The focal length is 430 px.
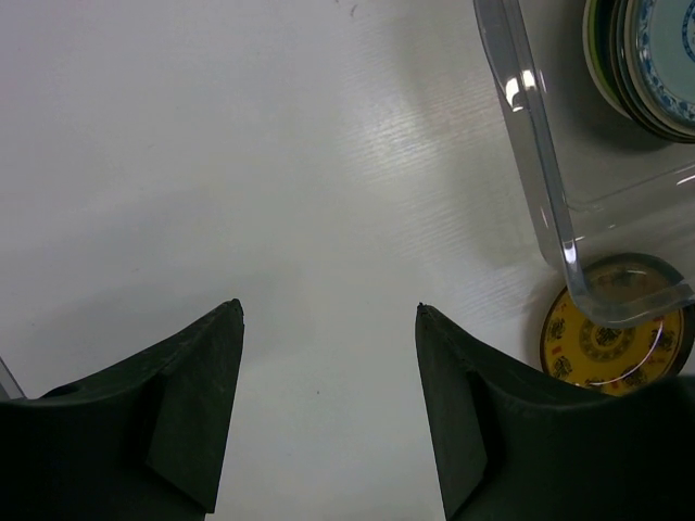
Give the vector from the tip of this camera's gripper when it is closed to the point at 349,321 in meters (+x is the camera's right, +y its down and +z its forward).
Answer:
(0.005, 0.033, 0.210)

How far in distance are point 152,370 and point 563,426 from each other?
75 millimetres

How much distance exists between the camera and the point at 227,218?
33.1cm

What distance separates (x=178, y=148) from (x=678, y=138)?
0.370 m

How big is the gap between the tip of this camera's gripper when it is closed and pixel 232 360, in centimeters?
3.7

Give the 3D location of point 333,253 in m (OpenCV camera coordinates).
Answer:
(-0.014, -0.006, 0.346)

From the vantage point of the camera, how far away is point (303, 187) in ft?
1.091

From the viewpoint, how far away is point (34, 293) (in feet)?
1.066

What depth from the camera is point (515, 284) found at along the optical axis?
0.370 metres

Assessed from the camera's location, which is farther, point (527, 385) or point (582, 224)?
point (582, 224)

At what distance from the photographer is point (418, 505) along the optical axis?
1.335 ft

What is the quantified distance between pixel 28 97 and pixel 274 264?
8.22 inches

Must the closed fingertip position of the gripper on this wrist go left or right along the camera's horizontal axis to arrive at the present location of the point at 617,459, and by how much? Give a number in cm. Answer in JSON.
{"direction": "right", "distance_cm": 3.5}

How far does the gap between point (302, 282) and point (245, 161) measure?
105 mm

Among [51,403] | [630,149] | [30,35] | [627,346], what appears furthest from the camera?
[627,346]

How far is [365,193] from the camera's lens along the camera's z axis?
0.339m

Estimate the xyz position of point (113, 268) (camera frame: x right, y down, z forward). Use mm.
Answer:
(-185, 6, 328)

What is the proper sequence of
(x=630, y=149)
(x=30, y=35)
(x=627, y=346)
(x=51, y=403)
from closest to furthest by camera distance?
(x=51, y=403) < (x=30, y=35) < (x=630, y=149) < (x=627, y=346)

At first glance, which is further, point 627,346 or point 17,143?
point 627,346

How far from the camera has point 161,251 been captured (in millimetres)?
330

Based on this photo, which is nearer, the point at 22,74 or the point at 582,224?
the point at 22,74

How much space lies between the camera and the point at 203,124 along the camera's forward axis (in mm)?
315

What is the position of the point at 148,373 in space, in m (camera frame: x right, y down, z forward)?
(-0.041, 0.023, 0.084)

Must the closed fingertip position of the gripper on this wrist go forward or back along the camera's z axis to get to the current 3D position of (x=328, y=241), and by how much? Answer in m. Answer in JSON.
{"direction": "forward", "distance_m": 0.195}

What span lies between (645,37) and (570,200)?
0.125 m

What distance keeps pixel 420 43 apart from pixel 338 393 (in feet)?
0.960

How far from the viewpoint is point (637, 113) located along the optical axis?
0.305m
